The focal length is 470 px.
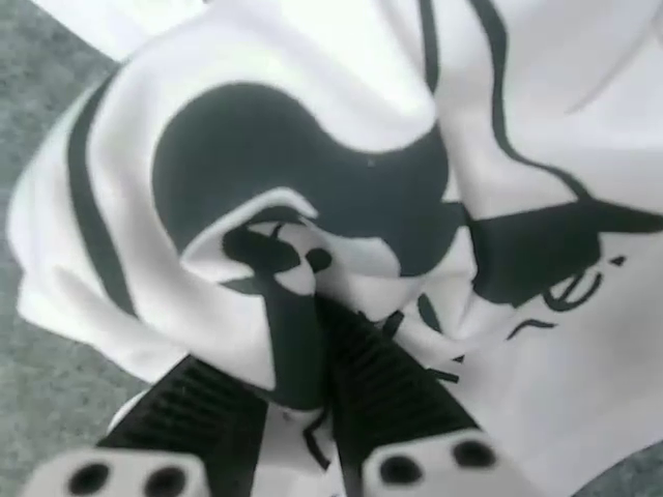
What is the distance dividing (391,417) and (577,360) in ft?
0.224

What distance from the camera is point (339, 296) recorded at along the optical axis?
0.115 m

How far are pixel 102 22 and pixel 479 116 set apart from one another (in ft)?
0.273

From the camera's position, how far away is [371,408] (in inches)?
3.55

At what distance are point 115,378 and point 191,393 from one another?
1.80 inches

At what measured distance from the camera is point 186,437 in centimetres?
8.3

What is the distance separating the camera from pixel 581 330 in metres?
0.125

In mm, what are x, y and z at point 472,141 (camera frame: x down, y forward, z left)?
(-22, 102, -32)

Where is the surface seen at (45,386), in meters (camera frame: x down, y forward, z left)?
(0.039, 0.127, 0.075)

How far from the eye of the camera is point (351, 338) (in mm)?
109

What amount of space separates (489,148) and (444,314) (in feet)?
0.131

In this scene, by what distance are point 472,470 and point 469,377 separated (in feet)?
0.192

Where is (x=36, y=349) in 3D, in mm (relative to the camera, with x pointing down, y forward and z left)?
(28, 123, 76)

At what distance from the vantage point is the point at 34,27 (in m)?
0.101

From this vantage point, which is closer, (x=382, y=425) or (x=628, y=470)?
(x=382, y=425)

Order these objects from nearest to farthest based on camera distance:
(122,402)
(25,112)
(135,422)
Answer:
(135,422) → (25,112) → (122,402)

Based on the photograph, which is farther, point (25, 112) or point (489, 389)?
point (489, 389)

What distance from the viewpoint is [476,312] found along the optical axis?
4.44 inches

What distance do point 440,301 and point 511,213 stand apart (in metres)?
0.026

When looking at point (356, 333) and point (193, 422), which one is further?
point (356, 333)

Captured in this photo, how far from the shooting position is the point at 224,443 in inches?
3.25

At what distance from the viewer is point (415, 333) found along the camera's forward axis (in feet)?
0.388

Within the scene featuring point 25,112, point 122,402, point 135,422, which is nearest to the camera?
point 135,422
